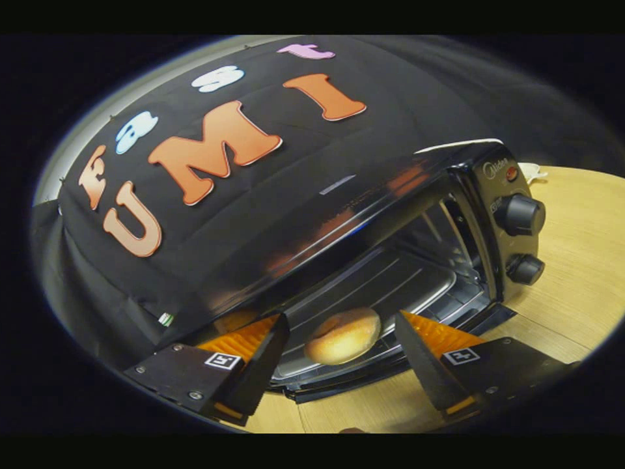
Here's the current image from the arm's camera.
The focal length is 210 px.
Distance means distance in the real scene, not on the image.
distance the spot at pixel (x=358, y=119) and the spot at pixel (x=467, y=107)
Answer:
53.6 centimeters
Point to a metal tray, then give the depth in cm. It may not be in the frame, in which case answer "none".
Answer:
(x=374, y=287), 20.6 centimeters
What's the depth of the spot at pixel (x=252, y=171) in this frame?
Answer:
55.6 centimeters
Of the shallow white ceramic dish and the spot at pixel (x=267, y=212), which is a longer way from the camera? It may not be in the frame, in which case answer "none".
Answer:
none
